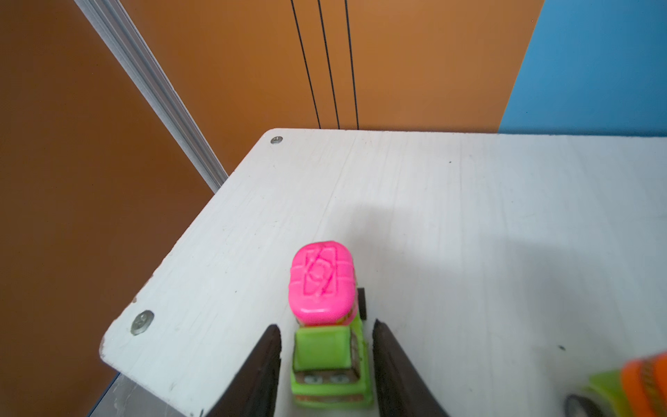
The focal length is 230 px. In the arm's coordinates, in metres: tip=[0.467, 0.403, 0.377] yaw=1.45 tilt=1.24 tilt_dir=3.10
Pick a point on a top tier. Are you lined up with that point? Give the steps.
Top tier: at (323, 285)
Going straight down, the gripper lands at: (323, 335)
Error right in the image ~ 0.006 m
Error up in the image ~ 0.007 m
Image right, in the arm's axes = (cos(yaw), sin(yaw)) = (cos(1.45), sin(1.45)) = (0.121, 0.993)
Image up, in the arm's axes = (-sin(yaw), cos(yaw)) = (-0.993, 0.121)
Move = error right * image right + error up * image up = 0.006 * (0.121, 0.993) + 0.007 * (-0.993, 0.121) = (-0.006, 0.007) m
New position = tip + move = (0.467, 0.403) + (-0.006, 0.007) = (0.461, 0.410) m
Distance to move = sqrt((-0.006)**2 + 0.007**2) = 0.009 m
Lined up (within 0.02 m)? 0.009 < 0.02, so yes
